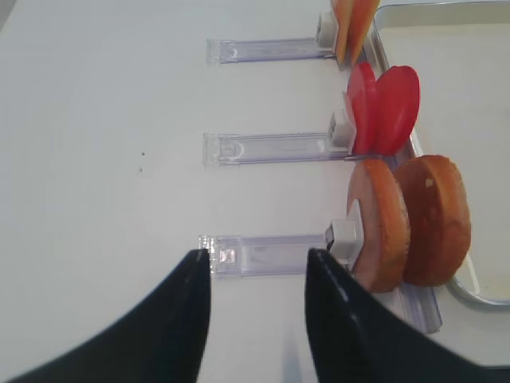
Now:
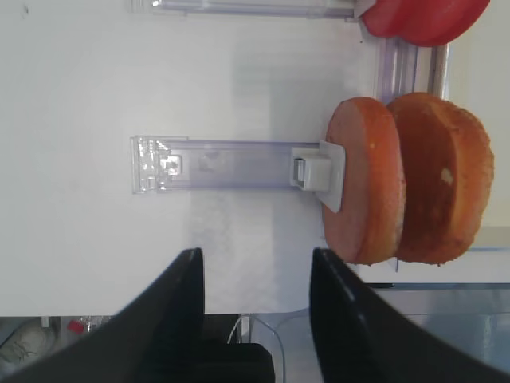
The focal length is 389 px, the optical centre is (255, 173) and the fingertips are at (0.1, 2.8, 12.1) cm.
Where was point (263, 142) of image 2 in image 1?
[298, 236]
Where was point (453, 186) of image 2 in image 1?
[435, 183]
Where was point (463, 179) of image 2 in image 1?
[439, 176]
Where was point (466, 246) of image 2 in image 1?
[467, 230]
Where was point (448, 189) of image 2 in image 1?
[432, 188]
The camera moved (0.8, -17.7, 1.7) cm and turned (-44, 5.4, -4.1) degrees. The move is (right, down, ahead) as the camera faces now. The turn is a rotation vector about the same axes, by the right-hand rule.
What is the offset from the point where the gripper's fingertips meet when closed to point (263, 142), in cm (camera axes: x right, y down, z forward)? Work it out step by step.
Match in image 1: (298, 236)
Lens distortion: small
With the camera's turn undone = (298, 236) rotated by (44, -5.4, 4.1) degrees = (271, -94)
Shift in y = -94 - 142 = -236 px
Pixels from centre = -94 - 173 = -267 px
Depth = (focal length * move down - pixels from centre * move ahead) / shift = (389 * (-17.7) - (-267) * 1.7) / (-236) = (-6885.3 - (-453.9)) / (-236) = -6431.4 / (-236) = 27.3 cm
Right of the camera = (x - centre x) * depth / focal length = (263 - 255) * 27.3 / 389 = 0.6 cm
Down from the camera = (y - centre y) * depth / focal length = (142 - 173) * 27.3 / 389 = -2.2 cm
Offset = (right, down, depth) - fingertips = (0.6, -2.2, 27.3) - (0.1, 2.8, 12.1) = (0.5, -5.0, 15.2) cm
Is that point where the fingertips would close? no
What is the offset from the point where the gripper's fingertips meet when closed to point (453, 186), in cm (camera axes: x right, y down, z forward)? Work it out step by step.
Match in image 1: (435, 183)
Lens distortion: small
With the camera's turn undone = (435, 183) rotated by (44, -5.4, 4.1) degrees = (452, -156)
Shift in y = -156 - 186 = -342 px
Pixels from centre = -156 - 173 = -329 px
Depth = (focal length * move down - pixels from centre * move ahead) / shift = (389 * (-17.7) - (-329) * 1.7) / (-342) = (-6885.3 - (-559.3)) / (-342) = -6326 / (-342) = 18.5 cm
Right of the camera = (x - centre x) * depth / focal length = (453 - 255) * 18.5 / 389 = 9.4 cm
Down from the camera = (y - centre y) * depth / focal length = (186 - 173) * 18.5 / 389 = 0.6 cm
Offset = (right, down, depth) - fingertips = (9.4, 0.6, 18.5) - (0.1, 2.8, 12.1) = (9.3, -2.2, 6.4) cm
Is that point where the fingertips would close? no
